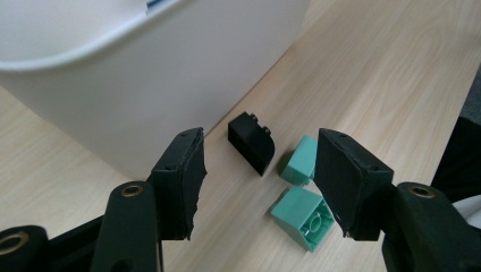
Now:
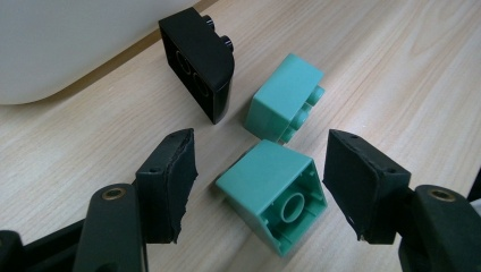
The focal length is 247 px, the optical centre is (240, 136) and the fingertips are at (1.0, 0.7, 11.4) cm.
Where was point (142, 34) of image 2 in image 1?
[212, 125]
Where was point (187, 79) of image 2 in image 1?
[243, 151]
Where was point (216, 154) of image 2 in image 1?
[266, 195]
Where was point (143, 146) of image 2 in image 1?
[222, 194]
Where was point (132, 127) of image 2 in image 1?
[213, 183]
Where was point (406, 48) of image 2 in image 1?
[377, 110]
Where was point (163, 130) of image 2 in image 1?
[232, 183]
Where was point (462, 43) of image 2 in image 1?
[414, 103]
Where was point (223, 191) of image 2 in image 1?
[273, 216]
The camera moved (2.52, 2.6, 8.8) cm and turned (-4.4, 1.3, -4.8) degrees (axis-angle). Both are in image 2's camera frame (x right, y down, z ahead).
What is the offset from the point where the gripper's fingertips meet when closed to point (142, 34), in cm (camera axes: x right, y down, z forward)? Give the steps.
In image 1: (212, 125)
Lens distortion: small
With the camera's turn undone = (212, 125) rotated by (4.4, -1.3, 4.8) degrees = (208, 103)
Disparity in y = 103 − 34 = 69 px
Pixels from centre = 103 − 136 = -33 px
Depth = (focal length × move down − pixels from centre × move ahead) ÷ disparity = (247 × 2.6 − (-33) × 8.8) ÷ 69 = (642.2 − (-290.4)) ÷ 69 = 932.6 ÷ 69 = 13.5 cm
Right of the camera = (x − centre x) × depth ÷ focal length = (142 − 240) × 13.5 ÷ 247 = -5.4 cm
Down from the camera = (y − centre y) × depth ÷ focal length = (34 − 136) × 13.5 ÷ 247 = -5.6 cm
Offset = (right, down, depth) − fingertips = (-5.4, -5.6, 13.5) − (1.0, 0.7, 11.4) = (-6.4, -6.3, 2.1) cm
Between the fingers? no
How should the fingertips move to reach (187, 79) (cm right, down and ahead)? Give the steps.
In image 1: (243, 151)
Lens distortion: small
With the camera's turn undone = (243, 151) rotated by (4.4, -1.3, 4.8) degrees = (237, 132)
Disparity in y = 132 − 79 = 53 px
Pixels from centre = 132 − 136 = -4 px
Depth = (focal length × move down − pixels from centre × move ahead) ÷ disparity = (247 × 2.6 − (-4) × 8.8) ÷ 53 = (642.2 − (-35.2)) ÷ 53 = 677.4 ÷ 53 = 12.8 cm
Right of the camera = (x − centre x) × depth ÷ focal length = (187 − 240) × 12.8 ÷ 247 = -2.7 cm
Down from the camera = (y − centre y) × depth ÷ focal length = (79 − 136) × 12.8 ÷ 247 = -3.0 cm
Offset = (right, down, depth) − fingertips = (-2.7, -3.0, 12.8) − (1.0, 0.7, 11.4) = (-3.7, -3.7, 1.4) cm
Between the fingers? no
